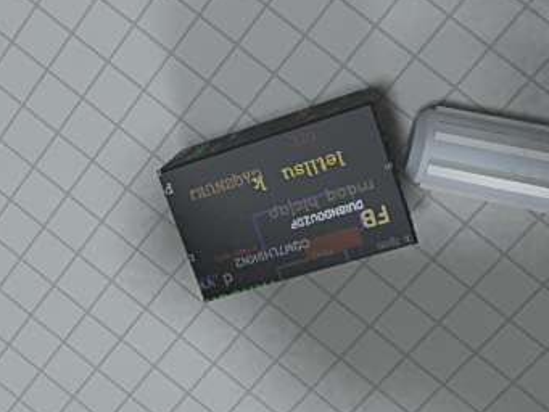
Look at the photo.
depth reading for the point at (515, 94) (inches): 10
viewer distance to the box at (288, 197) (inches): 9
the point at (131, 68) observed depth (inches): 10
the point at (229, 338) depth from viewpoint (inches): 11
